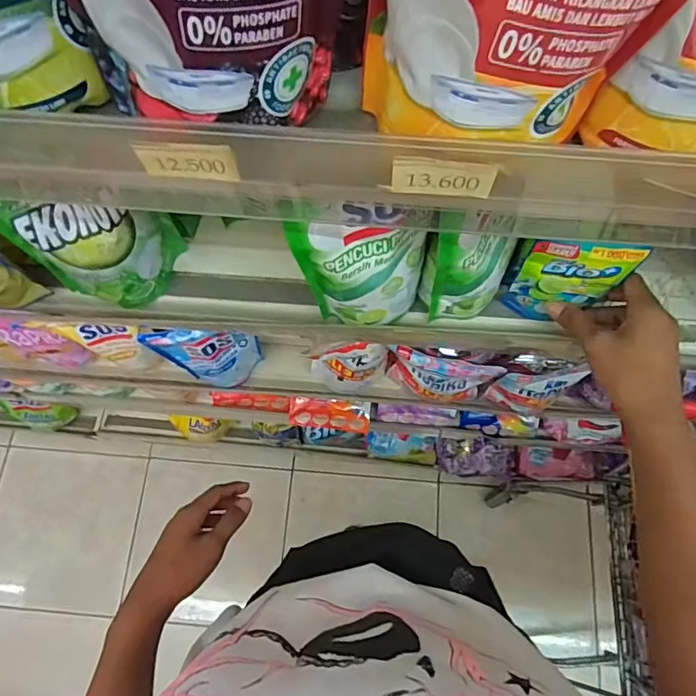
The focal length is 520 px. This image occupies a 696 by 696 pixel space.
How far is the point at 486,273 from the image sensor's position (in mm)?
443

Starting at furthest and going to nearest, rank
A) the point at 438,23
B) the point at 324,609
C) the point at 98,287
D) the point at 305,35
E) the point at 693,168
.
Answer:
the point at 98,287, the point at 324,609, the point at 693,168, the point at 305,35, the point at 438,23

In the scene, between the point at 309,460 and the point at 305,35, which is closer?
the point at 305,35

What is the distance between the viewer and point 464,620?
0.41 meters

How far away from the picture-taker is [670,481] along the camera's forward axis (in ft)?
1.22

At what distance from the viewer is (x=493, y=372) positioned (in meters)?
0.58

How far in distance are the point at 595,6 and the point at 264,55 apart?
0.13 meters

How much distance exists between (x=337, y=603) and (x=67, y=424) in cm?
118.4

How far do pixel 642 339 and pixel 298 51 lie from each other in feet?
1.10

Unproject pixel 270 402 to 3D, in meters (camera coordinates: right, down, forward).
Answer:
(-0.152, 0.107, 1.017)

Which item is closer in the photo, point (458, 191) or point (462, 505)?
point (458, 191)

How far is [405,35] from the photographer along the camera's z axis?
21.8 cm

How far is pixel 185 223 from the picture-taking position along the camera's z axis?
53.4cm

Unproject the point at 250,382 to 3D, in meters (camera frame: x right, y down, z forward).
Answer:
(-0.149, 0.052, 0.792)

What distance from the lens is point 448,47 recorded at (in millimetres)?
209

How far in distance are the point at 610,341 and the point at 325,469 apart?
1132mm

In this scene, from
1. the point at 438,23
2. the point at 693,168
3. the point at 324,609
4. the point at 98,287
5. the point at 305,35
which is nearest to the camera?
the point at 438,23

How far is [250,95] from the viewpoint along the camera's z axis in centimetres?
23.9

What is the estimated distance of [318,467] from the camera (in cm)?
146.3

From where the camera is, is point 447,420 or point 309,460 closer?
point 447,420

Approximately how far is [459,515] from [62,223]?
1.28 meters

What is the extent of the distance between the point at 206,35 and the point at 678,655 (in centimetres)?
45.1

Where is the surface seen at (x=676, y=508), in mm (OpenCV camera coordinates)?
(231, 113, 363)
